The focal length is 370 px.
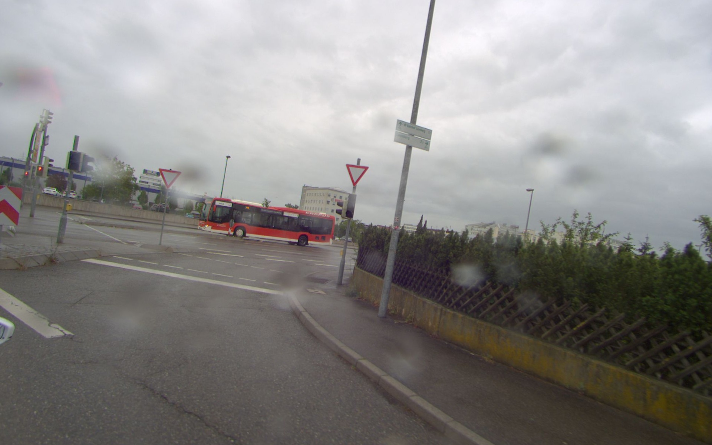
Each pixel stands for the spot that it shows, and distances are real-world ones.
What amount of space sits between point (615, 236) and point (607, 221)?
524 millimetres

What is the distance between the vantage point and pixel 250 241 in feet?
96.3

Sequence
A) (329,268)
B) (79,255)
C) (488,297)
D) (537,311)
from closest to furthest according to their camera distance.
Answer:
(537,311) < (488,297) < (79,255) < (329,268)

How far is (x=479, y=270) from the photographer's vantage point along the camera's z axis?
5.74 m

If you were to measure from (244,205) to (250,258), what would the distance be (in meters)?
14.0

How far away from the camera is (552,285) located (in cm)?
479

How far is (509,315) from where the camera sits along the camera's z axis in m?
5.20

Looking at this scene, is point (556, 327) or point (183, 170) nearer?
point (556, 327)

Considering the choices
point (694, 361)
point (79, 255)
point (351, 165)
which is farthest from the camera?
point (351, 165)

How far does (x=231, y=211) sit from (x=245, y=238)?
2.75 m

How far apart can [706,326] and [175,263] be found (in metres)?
12.0

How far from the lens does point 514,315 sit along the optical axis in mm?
5053

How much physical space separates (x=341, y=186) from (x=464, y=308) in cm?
777

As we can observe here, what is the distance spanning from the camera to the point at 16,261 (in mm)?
6946

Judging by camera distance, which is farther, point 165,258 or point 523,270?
point 165,258

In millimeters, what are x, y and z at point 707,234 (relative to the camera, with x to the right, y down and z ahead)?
(6987, 35, 7302)

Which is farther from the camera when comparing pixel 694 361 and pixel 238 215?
pixel 238 215

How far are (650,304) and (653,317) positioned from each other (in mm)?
226

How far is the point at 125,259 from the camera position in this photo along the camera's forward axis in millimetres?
10295

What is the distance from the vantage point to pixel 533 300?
502 centimetres

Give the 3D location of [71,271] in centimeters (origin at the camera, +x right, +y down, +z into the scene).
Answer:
(-582, 77, 746)

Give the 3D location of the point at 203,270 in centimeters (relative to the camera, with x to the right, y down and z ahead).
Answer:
(-452, 108, 1075)

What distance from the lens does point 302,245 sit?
111 feet
